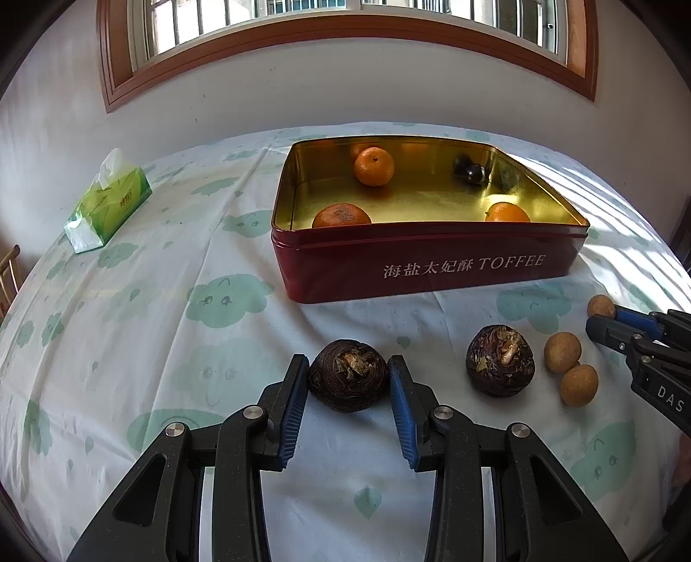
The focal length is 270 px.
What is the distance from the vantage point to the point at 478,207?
236mm

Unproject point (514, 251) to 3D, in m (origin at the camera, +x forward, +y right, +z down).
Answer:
(0.144, 0.107, -0.026)

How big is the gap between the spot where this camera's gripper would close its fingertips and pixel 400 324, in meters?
0.038

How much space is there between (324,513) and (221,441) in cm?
5.8

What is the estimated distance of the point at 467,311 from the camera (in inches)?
5.92

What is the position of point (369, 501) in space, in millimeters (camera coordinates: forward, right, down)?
(85, 9, 86)

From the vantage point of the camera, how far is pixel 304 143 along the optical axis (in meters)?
0.240

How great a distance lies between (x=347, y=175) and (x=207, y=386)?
0.248 meters

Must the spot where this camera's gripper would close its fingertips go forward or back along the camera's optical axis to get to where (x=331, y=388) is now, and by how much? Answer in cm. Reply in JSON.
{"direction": "back", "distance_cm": 2.4}

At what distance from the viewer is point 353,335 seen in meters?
0.143

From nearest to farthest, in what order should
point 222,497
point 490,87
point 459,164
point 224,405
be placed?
point 222,497
point 224,405
point 459,164
point 490,87

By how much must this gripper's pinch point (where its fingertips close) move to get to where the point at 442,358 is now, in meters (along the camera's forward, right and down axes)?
(0.000, 0.050, 0.000)

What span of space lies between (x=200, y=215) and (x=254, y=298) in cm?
15.4

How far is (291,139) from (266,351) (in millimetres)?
416

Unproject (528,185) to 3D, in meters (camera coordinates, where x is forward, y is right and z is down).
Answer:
(0.209, 0.185, -0.109)

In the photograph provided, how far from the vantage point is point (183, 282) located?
177 millimetres

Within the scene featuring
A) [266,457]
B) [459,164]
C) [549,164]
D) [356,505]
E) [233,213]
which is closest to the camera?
[266,457]

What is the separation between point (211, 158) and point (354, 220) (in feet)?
1.316

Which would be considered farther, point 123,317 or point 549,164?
point 549,164

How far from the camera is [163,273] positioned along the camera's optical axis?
7.33 inches

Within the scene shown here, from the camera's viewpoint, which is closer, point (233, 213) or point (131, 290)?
point (131, 290)

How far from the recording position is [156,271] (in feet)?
0.618

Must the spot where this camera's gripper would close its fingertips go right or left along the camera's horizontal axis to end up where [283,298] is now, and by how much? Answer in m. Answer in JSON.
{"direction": "left", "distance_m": 0.039}

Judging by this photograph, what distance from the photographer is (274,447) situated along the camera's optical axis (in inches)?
2.60

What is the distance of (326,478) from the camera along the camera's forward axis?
0.093 meters

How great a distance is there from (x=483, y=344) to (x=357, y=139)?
0.766 ft

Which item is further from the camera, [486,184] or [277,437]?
[486,184]
